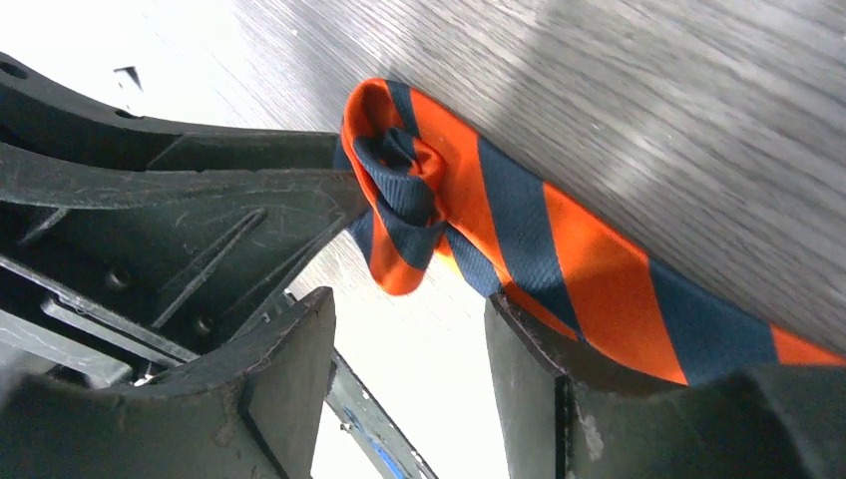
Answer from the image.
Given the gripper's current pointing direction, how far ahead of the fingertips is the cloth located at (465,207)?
0.013m
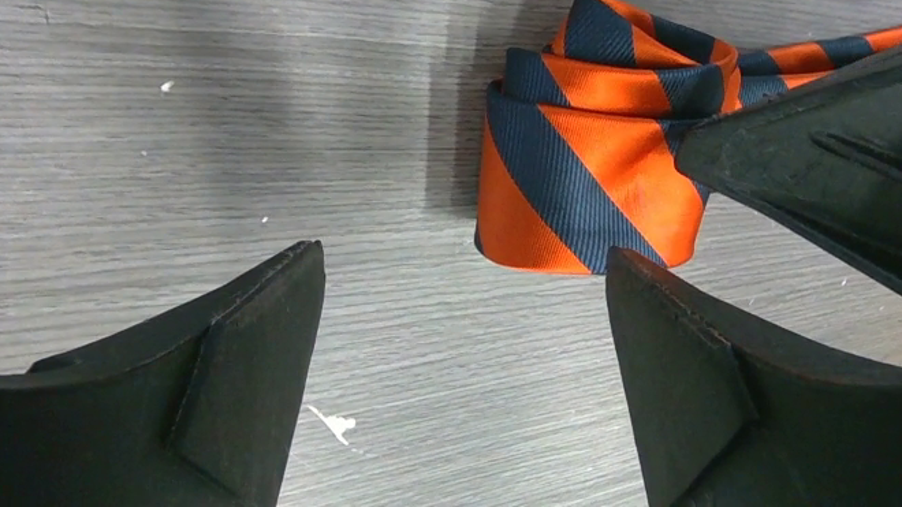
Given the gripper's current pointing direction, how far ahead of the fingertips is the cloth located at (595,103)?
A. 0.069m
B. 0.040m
B.
